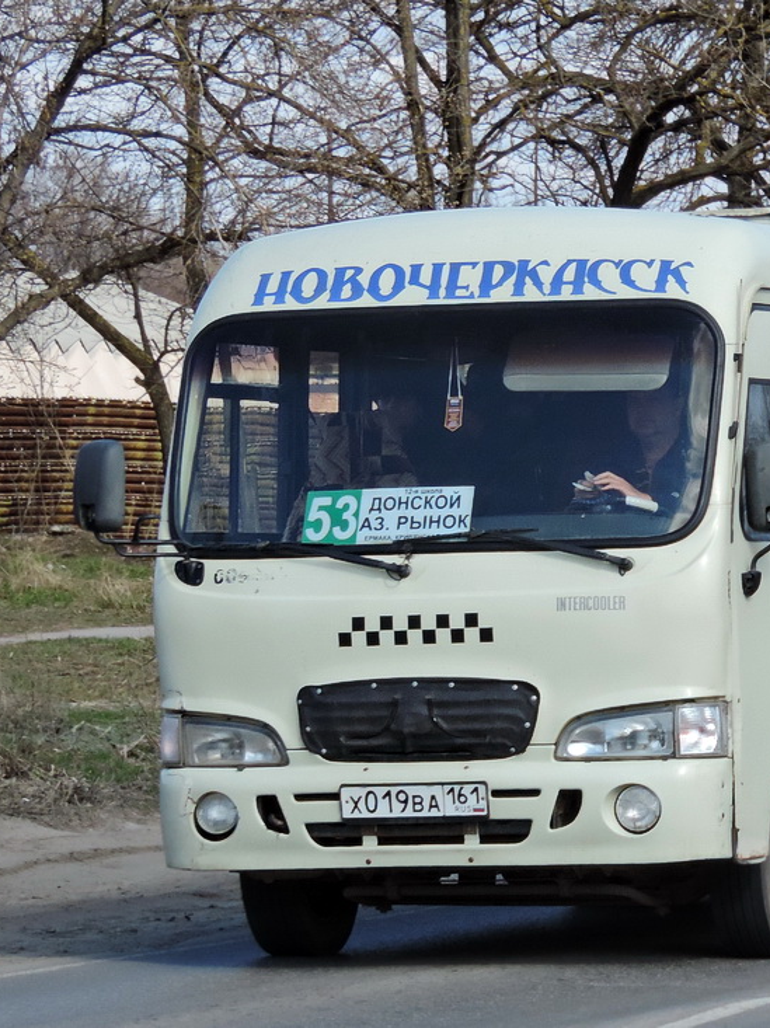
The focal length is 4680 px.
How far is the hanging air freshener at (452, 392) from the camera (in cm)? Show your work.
Edge pixels: (457, 345), (449, 431)
True span ≈ 32.1 cm
Span in pixels = √((457 − 449)² + (431 − 345)²) = 86 px
Distance = focal length × true span ÷ span in pixels = 4680 × 32.1 ÷ 86 = 1746.8 cm
